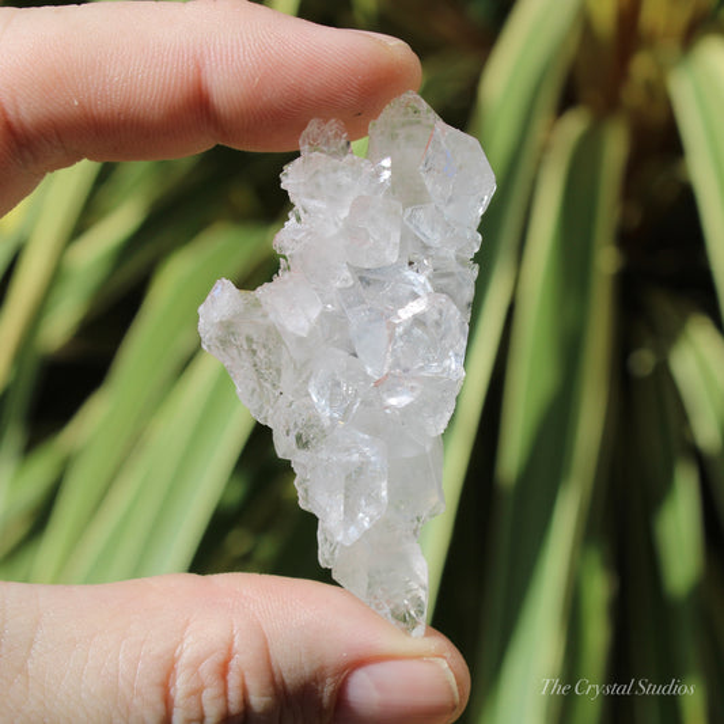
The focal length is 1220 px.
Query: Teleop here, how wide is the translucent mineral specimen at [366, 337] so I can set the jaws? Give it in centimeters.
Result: ~3.4 cm.
